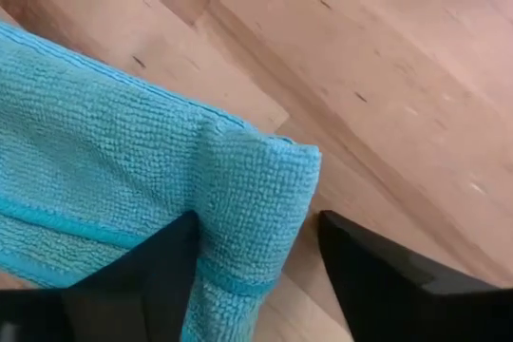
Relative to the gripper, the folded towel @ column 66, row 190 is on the left.
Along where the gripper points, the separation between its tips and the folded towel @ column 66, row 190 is 0.3 inches.
